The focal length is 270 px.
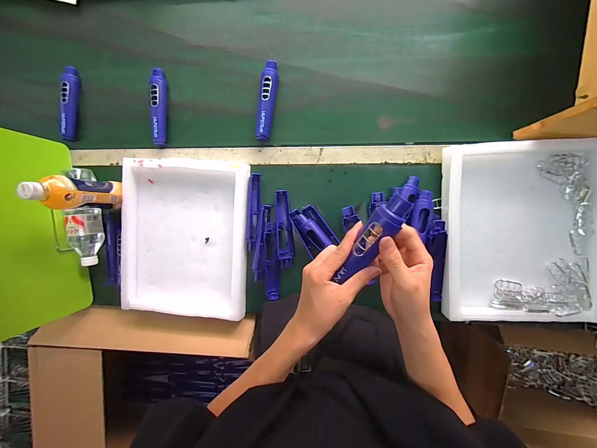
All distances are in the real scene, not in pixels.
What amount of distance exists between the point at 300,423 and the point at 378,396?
10.9 cm

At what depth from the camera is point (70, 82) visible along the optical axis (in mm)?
633

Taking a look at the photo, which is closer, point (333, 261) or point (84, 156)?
point (333, 261)

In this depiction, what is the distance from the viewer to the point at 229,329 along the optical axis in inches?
25.14

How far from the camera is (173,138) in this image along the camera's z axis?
64.0cm

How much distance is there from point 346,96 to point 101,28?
0.59 m

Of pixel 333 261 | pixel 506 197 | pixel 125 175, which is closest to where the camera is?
pixel 333 261

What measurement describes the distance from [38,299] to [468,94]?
1.02 m

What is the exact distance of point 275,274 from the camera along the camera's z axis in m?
0.63

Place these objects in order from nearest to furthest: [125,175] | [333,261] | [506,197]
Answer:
[333,261] → [506,197] → [125,175]

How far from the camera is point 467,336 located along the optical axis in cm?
91.9

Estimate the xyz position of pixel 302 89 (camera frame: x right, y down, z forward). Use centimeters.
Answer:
(0.8, -29.7, 59.7)

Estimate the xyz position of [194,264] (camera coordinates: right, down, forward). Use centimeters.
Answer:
(-24.7, 9.5, 63.9)

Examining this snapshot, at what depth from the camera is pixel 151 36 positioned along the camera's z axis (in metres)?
0.63

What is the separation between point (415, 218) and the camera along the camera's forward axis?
1.799 ft

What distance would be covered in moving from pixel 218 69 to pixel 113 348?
0.71 meters

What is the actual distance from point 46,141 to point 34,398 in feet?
2.02

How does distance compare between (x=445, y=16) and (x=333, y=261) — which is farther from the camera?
(x=445, y=16)

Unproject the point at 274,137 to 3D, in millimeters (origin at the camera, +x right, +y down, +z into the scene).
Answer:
(-55, -199, 623)

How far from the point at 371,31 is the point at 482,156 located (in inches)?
13.93

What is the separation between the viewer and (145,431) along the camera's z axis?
32.0 centimetres

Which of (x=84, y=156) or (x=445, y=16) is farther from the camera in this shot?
(x=84, y=156)

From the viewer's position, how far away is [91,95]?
65.1 centimetres
